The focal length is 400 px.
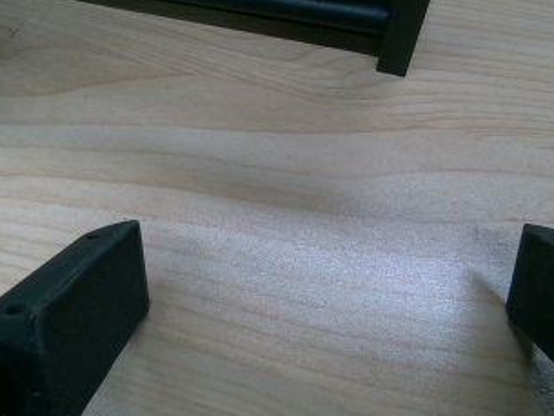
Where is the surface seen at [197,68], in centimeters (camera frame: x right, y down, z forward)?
(-3.4, -5.9, 16.8)

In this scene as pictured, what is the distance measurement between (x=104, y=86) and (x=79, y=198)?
5.3 centimetres

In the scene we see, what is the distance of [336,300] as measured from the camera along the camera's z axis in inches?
4.83

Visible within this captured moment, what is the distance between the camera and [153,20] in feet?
0.600

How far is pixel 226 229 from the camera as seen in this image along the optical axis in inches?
5.33

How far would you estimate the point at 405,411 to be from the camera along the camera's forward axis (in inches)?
4.26

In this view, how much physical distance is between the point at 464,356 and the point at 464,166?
6.7 centimetres

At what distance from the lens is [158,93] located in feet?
0.535

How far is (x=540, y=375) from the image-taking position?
0.110 metres

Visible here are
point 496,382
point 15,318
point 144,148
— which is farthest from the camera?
point 144,148

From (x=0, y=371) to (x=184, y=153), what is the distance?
0.101m

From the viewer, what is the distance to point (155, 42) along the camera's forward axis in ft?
0.578

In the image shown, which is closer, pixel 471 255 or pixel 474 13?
pixel 471 255

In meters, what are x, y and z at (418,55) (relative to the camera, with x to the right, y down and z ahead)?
(0.060, -0.064, 0.164)

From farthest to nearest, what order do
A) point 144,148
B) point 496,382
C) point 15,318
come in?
point 144,148, point 496,382, point 15,318

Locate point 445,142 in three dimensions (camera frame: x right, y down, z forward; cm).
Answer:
(6.4, -2.5, 14.6)

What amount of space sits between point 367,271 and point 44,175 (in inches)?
4.83

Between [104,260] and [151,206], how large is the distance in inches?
2.60

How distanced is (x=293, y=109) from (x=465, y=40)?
0.275ft

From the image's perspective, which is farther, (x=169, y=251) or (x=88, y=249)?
(x=169, y=251)

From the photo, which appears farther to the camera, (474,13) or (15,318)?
(474,13)

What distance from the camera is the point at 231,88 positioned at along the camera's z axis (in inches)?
6.40

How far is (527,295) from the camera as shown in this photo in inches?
3.37
